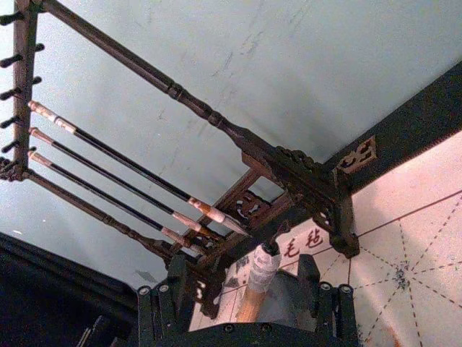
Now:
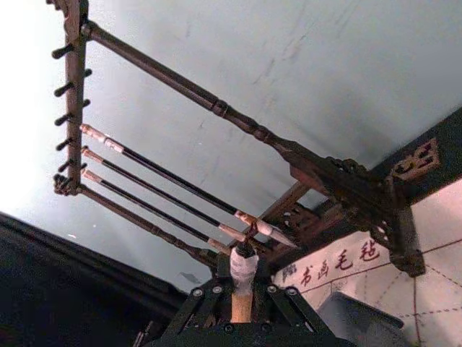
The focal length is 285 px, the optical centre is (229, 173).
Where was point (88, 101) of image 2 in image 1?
[39, 78]
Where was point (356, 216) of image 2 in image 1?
[301, 201]
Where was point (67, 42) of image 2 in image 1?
[16, 9]
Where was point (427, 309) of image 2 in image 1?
[358, 284]
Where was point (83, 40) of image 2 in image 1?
[34, 10]
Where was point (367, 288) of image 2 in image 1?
hidden
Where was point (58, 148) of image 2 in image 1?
[3, 125]
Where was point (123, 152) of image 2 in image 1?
[75, 133]
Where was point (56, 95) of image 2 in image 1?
[2, 65]
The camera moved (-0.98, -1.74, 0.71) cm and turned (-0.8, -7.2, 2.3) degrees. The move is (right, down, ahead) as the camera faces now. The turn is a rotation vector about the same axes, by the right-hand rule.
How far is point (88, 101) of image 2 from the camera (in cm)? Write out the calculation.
Match in image 1: (39, 78)
Lens distortion: small
Corrected for the turn = (39, 78) rotated by (0.8, 7.2, -2.3) degrees = (83, 87)
Shift in y = 87 - 101 = -14 px
Pixels from centre = 87 - 173 = -86 px
Depth = (focal length · move down - pixels from centre · move ahead) / shift = (285 · (-1.74) - (-86) · 0.71) / (-14) = (-495.9 - (-61.06)) / (-14) = -434.84 / (-14) = 31.1 cm
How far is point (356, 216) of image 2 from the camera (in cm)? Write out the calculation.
Match in image 1: (301, 201)
Lens distortion: small
Corrected for the turn = (301, 201) rotated by (0.8, 7.2, -2.3) degrees = (341, 194)
Shift in y = 194 - 216 = -22 px
Pixels from centre = 194 - 173 = 21 px
Depth = (focal length · move down - pixels from centre · move ahead) / shift = (285 · (-1.74) - 21 · 0.71) / (-22) = (-495.9 - 14.91) / (-22) = -510.81 / (-22) = 23.2 cm
